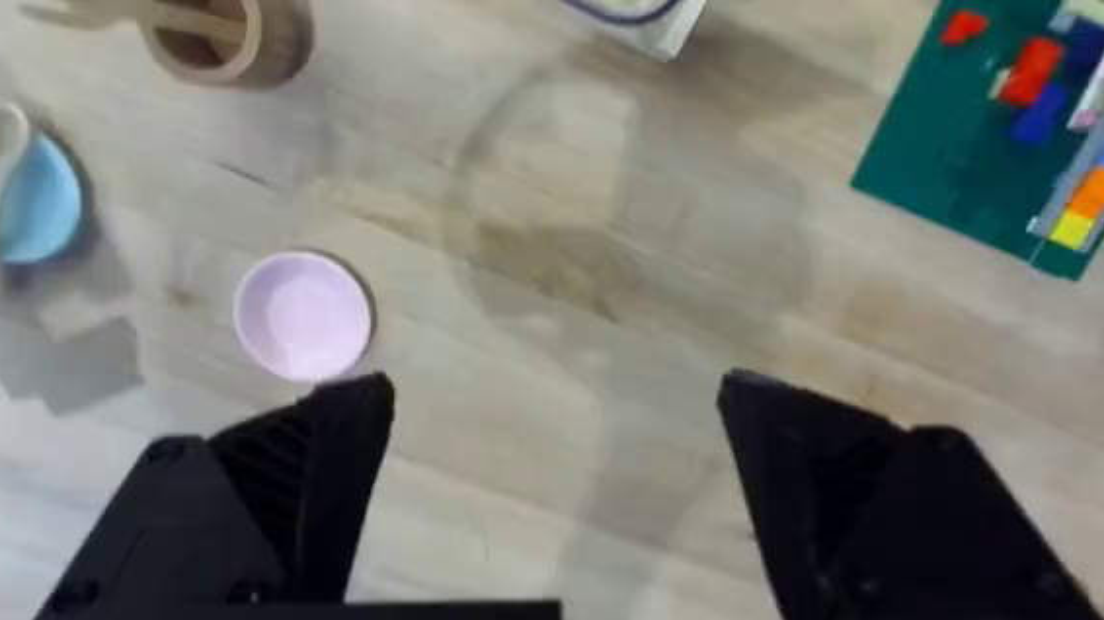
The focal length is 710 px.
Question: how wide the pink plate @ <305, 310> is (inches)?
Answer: 3.1 inches

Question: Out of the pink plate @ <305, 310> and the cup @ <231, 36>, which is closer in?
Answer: the cup

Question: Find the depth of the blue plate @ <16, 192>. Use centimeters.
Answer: 39.8 centimeters

